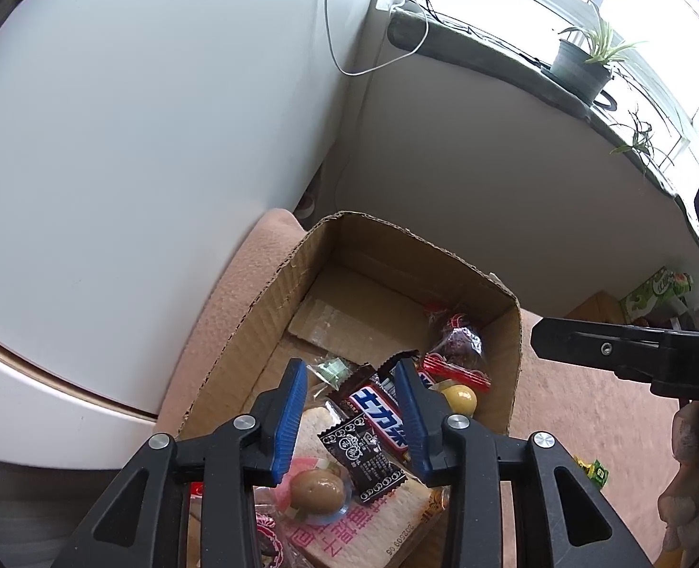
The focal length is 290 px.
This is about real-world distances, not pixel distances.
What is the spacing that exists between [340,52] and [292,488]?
0.497 meters

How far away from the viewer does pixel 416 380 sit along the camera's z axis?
0.329 ft

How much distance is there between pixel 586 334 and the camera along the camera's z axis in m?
0.096

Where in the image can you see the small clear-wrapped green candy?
[332, 370]

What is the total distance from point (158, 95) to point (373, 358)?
219 mm

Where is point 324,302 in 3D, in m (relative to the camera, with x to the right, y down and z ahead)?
(-0.020, 0.015, 0.233)

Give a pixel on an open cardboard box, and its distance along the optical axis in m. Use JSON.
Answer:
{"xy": [261, 303], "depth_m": 0.166}

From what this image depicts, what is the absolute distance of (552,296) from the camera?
32.83 inches

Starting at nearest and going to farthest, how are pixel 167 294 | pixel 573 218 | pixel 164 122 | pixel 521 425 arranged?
pixel 164 122 → pixel 167 294 → pixel 521 425 → pixel 573 218

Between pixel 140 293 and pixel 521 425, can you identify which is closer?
pixel 140 293

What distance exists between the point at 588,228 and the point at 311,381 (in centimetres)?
79.6

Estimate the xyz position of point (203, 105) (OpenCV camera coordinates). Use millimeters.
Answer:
(-86, -106, 134)

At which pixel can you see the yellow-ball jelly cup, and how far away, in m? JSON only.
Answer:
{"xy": [459, 398], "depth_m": 0.172}

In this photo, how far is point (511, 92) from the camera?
403mm

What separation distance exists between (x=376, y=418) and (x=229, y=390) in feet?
0.313

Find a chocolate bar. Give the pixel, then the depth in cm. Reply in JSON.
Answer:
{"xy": [381, 414], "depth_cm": 17.9}

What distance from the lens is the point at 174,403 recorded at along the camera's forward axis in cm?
17.8

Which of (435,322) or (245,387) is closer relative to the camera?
(245,387)

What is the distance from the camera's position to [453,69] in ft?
1.341

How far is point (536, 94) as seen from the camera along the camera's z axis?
38.4 centimetres

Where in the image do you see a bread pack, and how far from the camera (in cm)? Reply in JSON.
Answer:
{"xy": [356, 527], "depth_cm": 12.0}

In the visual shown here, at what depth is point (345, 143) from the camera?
0.616 metres
